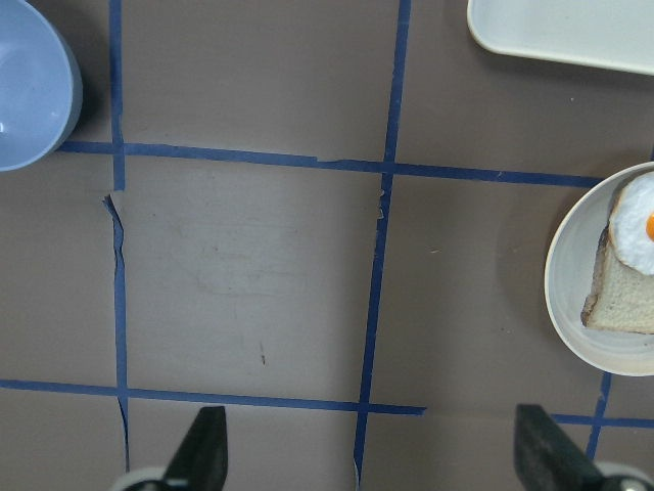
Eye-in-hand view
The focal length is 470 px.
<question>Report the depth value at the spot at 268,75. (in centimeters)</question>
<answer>40.9 centimeters, roughly.</answer>
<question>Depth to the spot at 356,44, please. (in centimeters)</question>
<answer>I'd estimate 40.4 centimeters.</answer>
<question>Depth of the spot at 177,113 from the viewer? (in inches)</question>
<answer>Somewhere near 16.4 inches.</answer>
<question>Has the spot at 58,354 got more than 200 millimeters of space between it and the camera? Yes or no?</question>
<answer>Yes</answer>
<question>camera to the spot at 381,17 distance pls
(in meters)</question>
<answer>It's about 0.400 meters away.</answer>
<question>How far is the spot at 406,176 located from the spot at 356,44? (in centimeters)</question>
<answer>approx 12.1 centimeters</answer>
